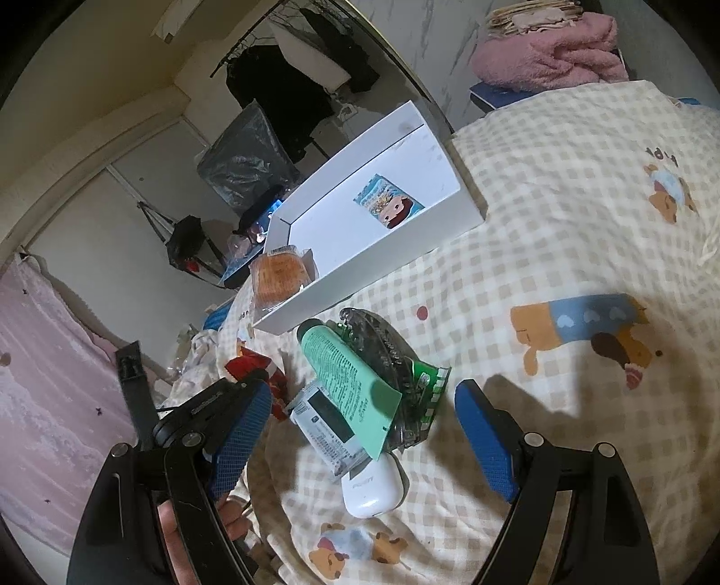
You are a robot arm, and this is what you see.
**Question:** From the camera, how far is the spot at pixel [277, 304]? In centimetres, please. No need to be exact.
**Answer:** Seen from the camera, the spot at pixel [277, 304] lies at a depth of 29 cm.

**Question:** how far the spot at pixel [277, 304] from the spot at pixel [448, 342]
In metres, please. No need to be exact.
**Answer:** A straight line from the spot at pixel [277, 304] to the spot at pixel [448, 342] would be 0.19 m long.

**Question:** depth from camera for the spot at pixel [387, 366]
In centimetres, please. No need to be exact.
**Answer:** In camera coordinates, the spot at pixel [387, 366] has a depth of 17 cm.

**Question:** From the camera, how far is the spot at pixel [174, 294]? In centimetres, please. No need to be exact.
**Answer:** In camera coordinates, the spot at pixel [174, 294] has a depth of 136 cm.

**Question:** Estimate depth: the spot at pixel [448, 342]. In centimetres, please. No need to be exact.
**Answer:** The spot at pixel [448, 342] is at a depth of 16 cm.

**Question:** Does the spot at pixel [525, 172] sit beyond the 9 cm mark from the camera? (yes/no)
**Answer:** Yes

